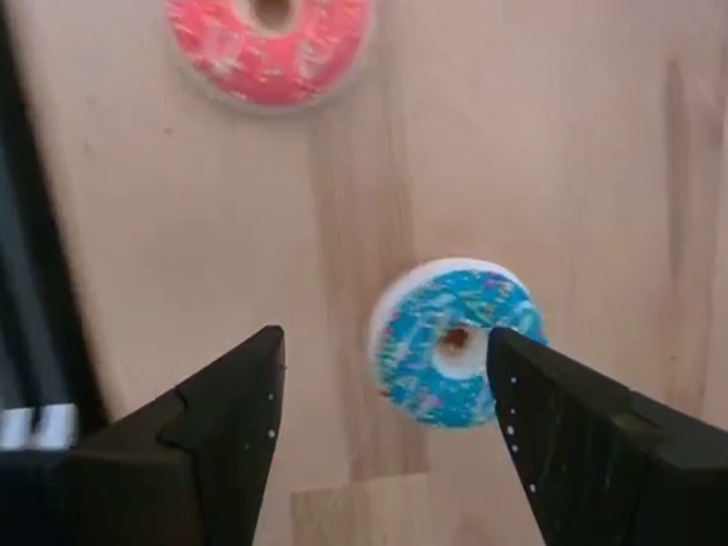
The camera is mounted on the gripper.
is the wooden table seen at (592, 181) more distant from the lens than the pink donut seen at (269, 44)
=> Yes
Checking: how far is the blue sprinkled donut seen at (454, 345) from my camera right now? No need to be exact.
=> 130 mm, roughly.
Need the farther of the spot at pixel (343, 184) and the spot at pixel (549, 472) from the camera.
=> The spot at pixel (343, 184) is farther.
Depth reading at the spot at pixel (200, 100)? No need to be exact.
=> Looks like 123 mm.
